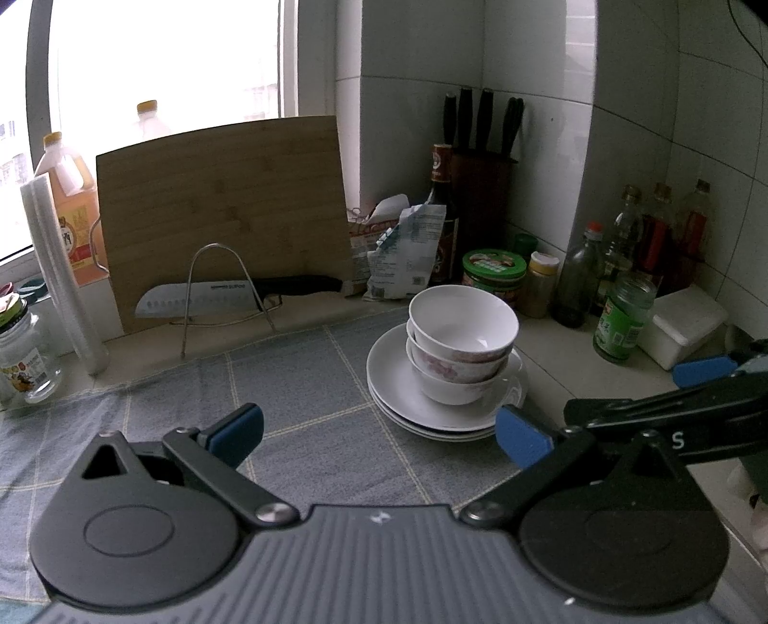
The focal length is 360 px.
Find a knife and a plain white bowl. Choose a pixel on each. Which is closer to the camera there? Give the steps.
Knife: at (233, 295), depth ≈ 45.1 cm
Plain white bowl: at (460, 323), depth ≈ 38.5 cm
Depths: 38.5 < 45.1
Closer: plain white bowl
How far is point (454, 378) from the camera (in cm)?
32.7
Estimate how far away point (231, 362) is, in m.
0.45
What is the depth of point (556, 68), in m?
0.41
